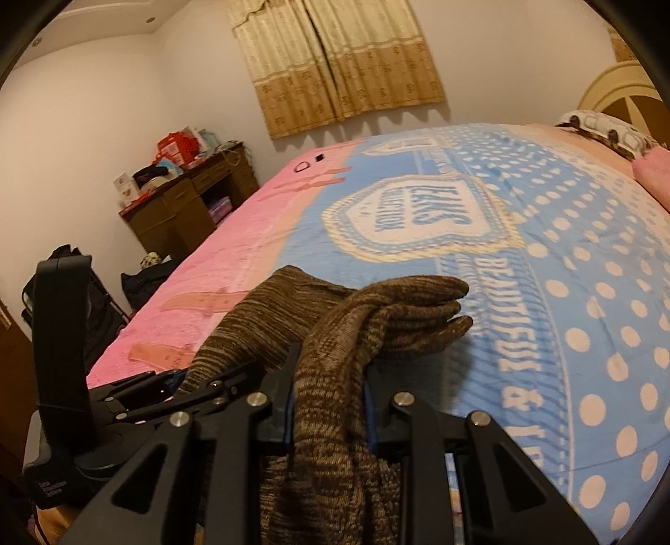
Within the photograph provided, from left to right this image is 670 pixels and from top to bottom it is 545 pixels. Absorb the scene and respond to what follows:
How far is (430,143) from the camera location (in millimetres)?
768

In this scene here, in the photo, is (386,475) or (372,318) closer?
(386,475)

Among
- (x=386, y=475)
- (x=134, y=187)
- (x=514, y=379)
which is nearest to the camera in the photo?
(x=386, y=475)

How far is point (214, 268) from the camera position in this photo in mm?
466

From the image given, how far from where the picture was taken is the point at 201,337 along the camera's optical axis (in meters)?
0.320

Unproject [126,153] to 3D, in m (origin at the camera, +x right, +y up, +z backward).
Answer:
(-1.672, 1.113, -1.447)

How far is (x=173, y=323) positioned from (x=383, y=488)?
1.314 ft

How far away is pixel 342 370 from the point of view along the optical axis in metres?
0.090

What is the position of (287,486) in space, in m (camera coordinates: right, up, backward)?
(-0.014, -0.071, -0.070)

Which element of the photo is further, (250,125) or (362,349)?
(250,125)

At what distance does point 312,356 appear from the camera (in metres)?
0.096

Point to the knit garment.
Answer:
(401, 310)

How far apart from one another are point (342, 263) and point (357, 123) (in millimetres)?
2014

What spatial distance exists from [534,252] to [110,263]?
7.367 feet

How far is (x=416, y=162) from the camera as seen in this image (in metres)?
0.626

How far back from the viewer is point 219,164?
1.867 m

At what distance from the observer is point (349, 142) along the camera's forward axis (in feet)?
3.921

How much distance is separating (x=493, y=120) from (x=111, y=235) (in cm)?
315.4

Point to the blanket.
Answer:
(565,251)
